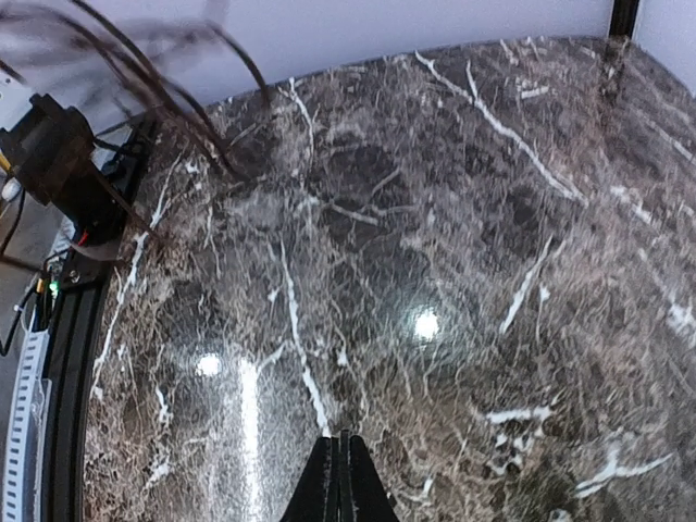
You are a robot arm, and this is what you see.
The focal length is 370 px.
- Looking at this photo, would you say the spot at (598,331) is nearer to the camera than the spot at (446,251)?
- Yes.
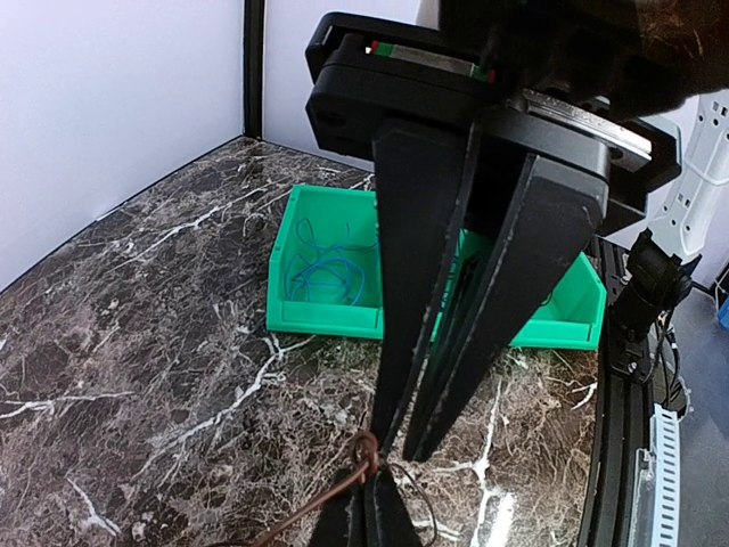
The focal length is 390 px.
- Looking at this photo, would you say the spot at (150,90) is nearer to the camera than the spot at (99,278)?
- No.
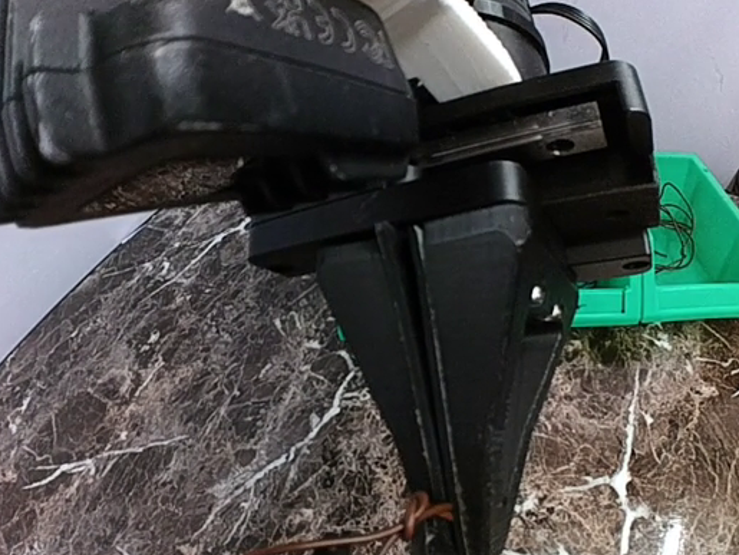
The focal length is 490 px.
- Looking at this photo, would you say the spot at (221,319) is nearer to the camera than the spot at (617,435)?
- No.
